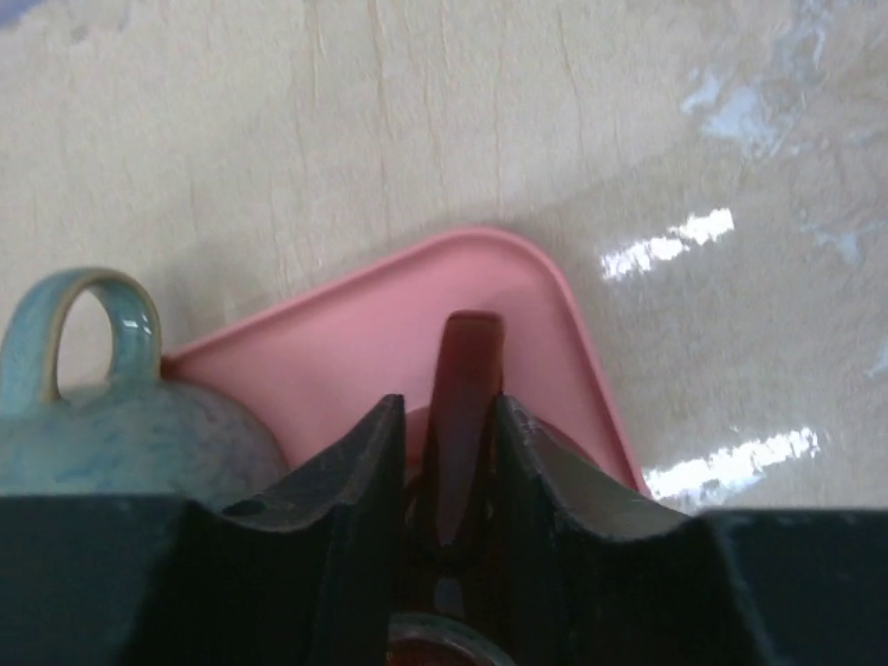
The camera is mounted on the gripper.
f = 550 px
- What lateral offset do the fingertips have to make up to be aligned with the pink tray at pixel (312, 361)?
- Left: 5.1 centimetres.
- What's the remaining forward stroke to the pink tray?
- 4.2 centimetres.
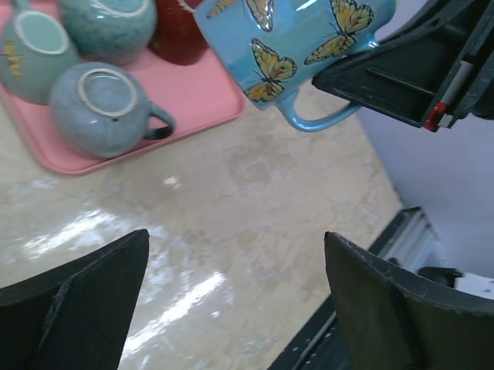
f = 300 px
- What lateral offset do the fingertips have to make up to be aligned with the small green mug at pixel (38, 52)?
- Left: 19.9 centimetres.
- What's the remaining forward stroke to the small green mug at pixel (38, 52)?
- 21.4 centimetres.
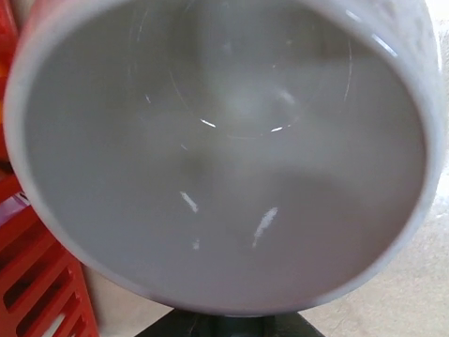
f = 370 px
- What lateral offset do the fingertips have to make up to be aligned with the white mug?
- Left: 0.2 centimetres.
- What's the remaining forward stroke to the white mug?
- 2.9 centimetres.
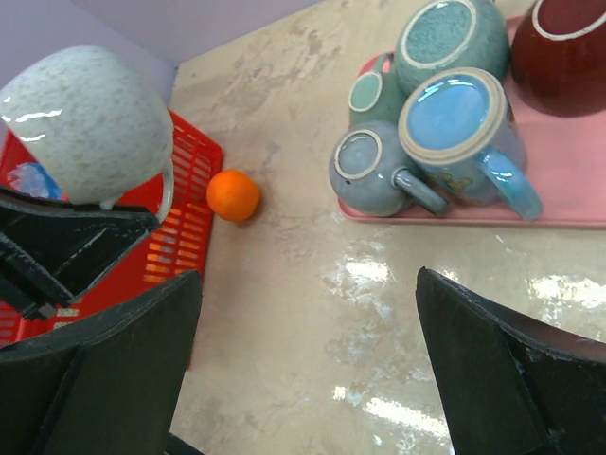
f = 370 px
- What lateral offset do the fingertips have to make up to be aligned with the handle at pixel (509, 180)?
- Right: 14.6 centimetres.
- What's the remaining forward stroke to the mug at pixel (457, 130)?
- 15.7 centimetres.
